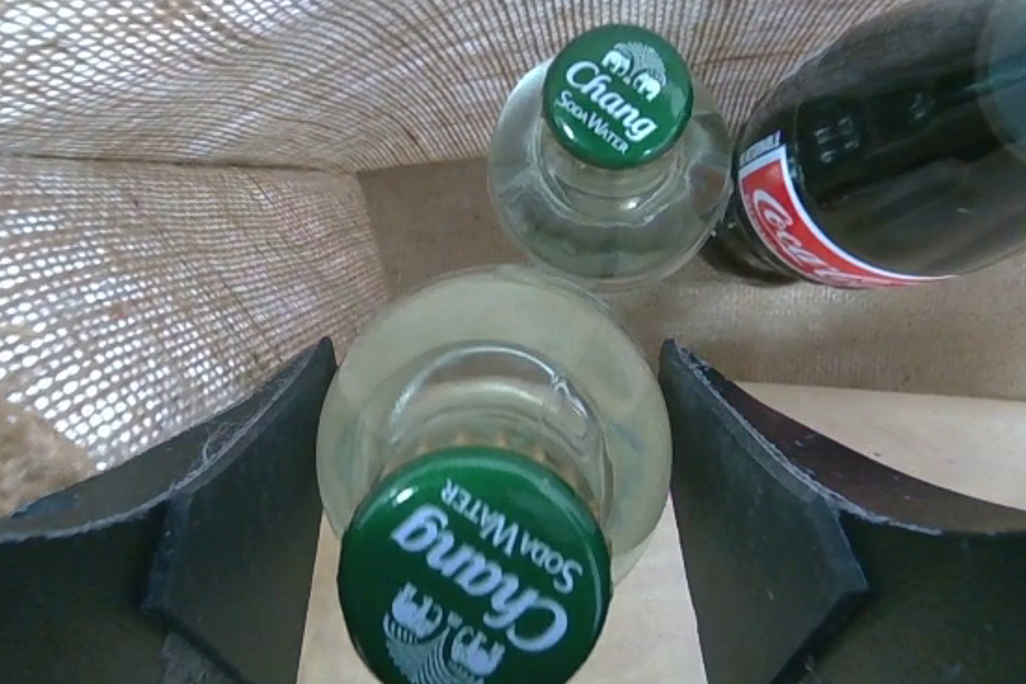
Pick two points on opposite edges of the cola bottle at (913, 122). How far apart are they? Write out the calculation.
Actual size ~ 5.1 cm
Edges: (880, 17), (960, 272)
Size in pixels = sqrt((960 - 880)**2 + (272 - 17)**2) = 267 px
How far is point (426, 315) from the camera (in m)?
0.119
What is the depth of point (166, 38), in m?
0.121
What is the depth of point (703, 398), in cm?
11.5
